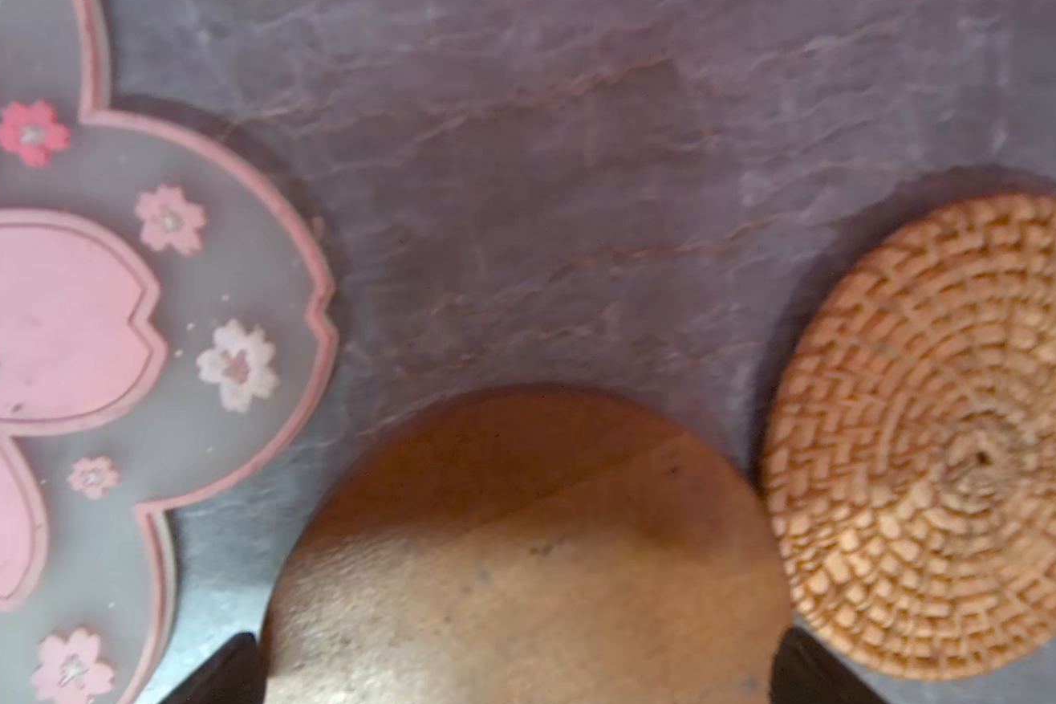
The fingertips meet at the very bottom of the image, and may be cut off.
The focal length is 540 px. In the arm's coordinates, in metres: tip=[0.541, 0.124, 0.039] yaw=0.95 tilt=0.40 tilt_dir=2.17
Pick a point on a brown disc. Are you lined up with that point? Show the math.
Brown disc: pixel (525, 526)
Where the gripper would land: (504, 635)
Offset right in the image ≈ 0.003 m
Offset up in the image ≈ 0.021 m
Image right, in the arm's axes = (cos(yaw), sin(yaw)) = (cos(0.95), sin(0.95)) = (0.582, 0.813)
Image up, in the arm's axes = (-sin(yaw), cos(yaw)) = (-0.813, 0.582)
Move = offset right * image right + offset up * image up = 0.003 * (0.582, 0.813) + 0.021 * (-0.813, 0.582) = (-0.015, 0.015) m
Goal = tip + move = (0.541, 0.124) + (-0.015, 0.015) = (0.526, 0.139) m
Length of the move = sqrt((-0.015)^2 + 0.015^2) = 0.021 m
Lined up (within 0.02 m)? 0.021 >= 0.02, so no
